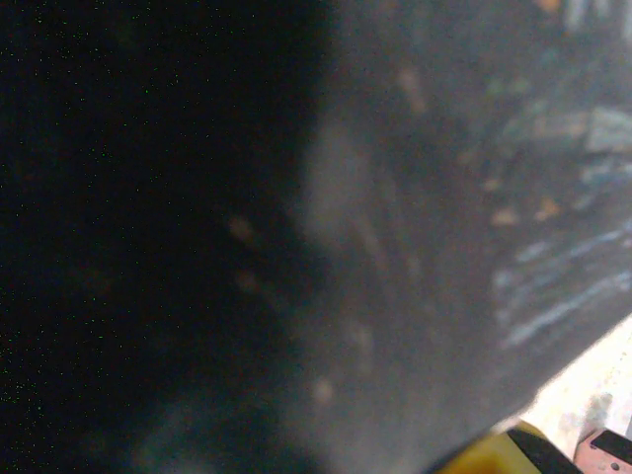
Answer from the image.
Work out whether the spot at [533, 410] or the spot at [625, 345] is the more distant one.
the spot at [625, 345]
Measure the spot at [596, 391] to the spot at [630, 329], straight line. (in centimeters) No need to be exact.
8 cm
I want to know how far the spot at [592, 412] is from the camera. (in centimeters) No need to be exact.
35 cm
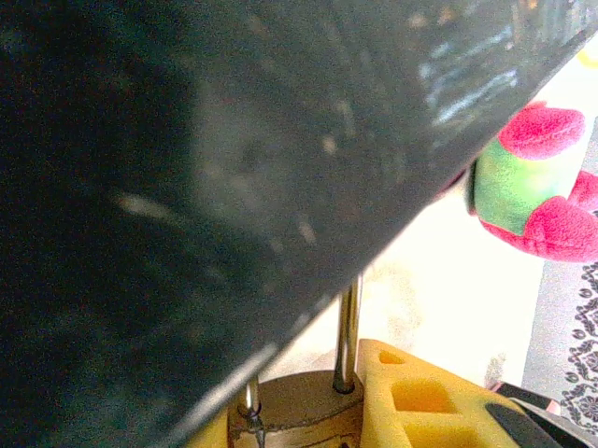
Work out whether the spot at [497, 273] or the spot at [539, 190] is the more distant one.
the spot at [497, 273]
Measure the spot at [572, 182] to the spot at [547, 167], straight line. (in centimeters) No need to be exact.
3 cm
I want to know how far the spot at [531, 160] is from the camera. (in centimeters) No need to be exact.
21 cm
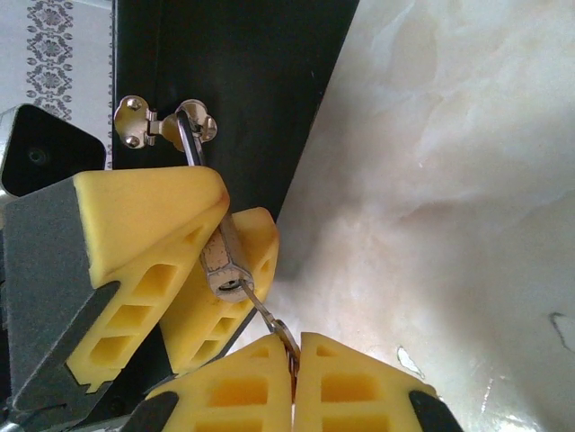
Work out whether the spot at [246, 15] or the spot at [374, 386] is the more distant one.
the spot at [246, 15]
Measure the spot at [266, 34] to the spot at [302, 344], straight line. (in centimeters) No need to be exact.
11 cm
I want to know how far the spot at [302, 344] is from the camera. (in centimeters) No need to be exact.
8 cm
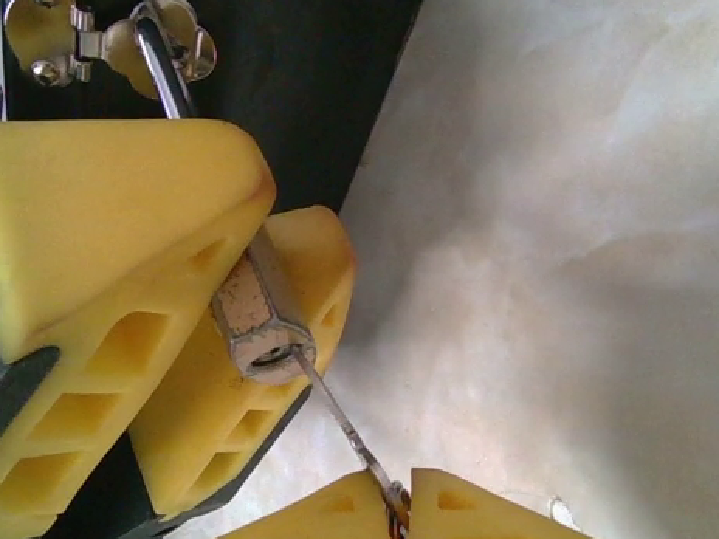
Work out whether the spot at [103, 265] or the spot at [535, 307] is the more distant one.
the spot at [535, 307]
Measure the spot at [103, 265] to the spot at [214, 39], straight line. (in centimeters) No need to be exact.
7 cm
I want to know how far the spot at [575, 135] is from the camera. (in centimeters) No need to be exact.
10 cm
